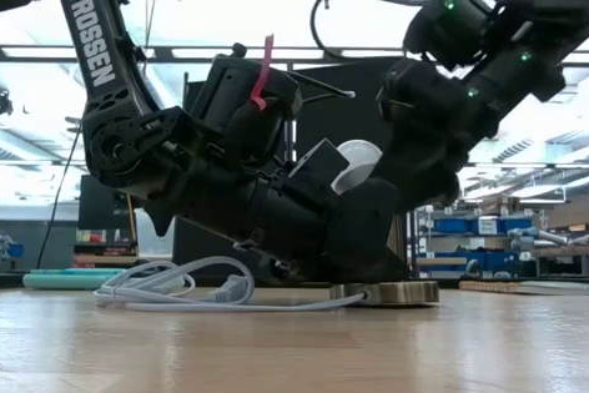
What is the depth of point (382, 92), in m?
0.41
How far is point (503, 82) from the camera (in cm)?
37.4
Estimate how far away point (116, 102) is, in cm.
31.3
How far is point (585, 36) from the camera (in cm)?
37.1
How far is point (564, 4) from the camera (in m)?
0.36
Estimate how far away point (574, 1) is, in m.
0.36
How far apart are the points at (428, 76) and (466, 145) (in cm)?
8.6
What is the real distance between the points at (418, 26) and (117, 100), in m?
0.29
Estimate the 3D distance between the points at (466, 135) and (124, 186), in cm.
29.6
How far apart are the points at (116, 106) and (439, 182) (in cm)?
35.0
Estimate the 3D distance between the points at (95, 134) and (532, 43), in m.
0.41
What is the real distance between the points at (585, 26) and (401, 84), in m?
0.19
